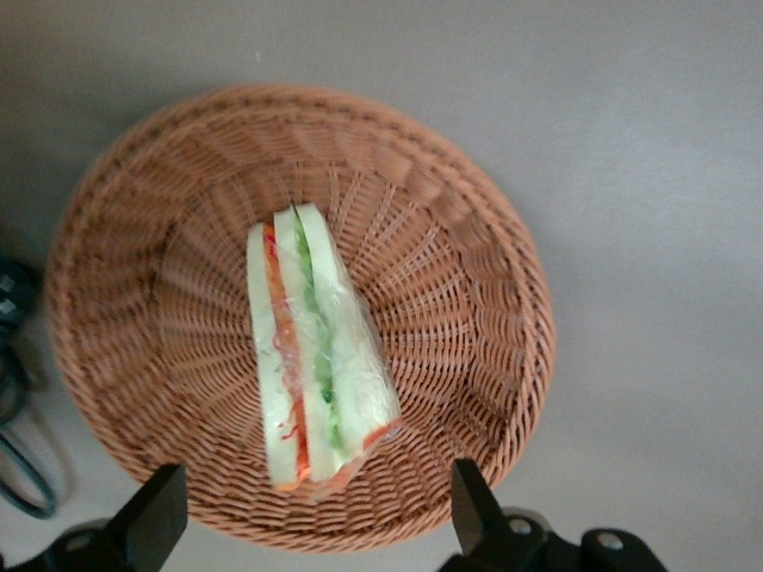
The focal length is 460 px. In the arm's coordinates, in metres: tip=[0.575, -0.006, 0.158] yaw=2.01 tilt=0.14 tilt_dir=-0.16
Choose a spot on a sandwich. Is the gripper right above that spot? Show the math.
Sandwich: pixel (315, 350)
Where the gripper would land: (368, 368)
Error right in the picture ≈ -0.024 m
Error up in the picture ≈ 0.009 m
Picture right, in the arm's axes = (cos(yaw), sin(yaw)) = (cos(2.01), sin(2.01)) = (-0.425, 0.905)
Picture up, in the arm's axes = (-sin(yaw), cos(yaw)) = (-0.905, -0.425)
Move = error right * picture right + error up * picture up = -0.024 * (-0.425, 0.905) + 0.009 * (-0.905, -0.425) = (0.002, -0.026) m
Goal = tip + move = (0.575, -0.006) + (0.002, -0.026) = (0.577, -0.032) m
Distance to move = sqrt(0.002^2 + (-0.026)^2) = 0.026 m
Lined up (within 0.02 m)? 0.026 >= 0.02, so no
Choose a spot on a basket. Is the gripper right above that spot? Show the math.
Basket: pixel (477, 299)
Where the gripper would land: (368, 368)
Error right in the picture ≈ 0.060 m
Error up in the picture ≈ 0.010 m
Picture right, in the arm's axes = (cos(yaw), sin(yaw)) = (cos(2.01), sin(2.01)) = (-0.425, 0.905)
Picture up, in the arm's axes = (-sin(yaw), cos(yaw)) = (-0.905, -0.425)
Move = error right * picture right + error up * picture up = 0.060 * (-0.425, 0.905) + 0.010 * (-0.905, -0.425) = (-0.035, 0.050) m
Goal = tip + move = (0.575, -0.006) + (-0.035, 0.050) = (0.540, 0.044) m
Distance to move = sqrt((-0.035)^2 + 0.050^2) = 0.061 m
Lined up (within 0.02 m)? 0.061 >= 0.02, so no
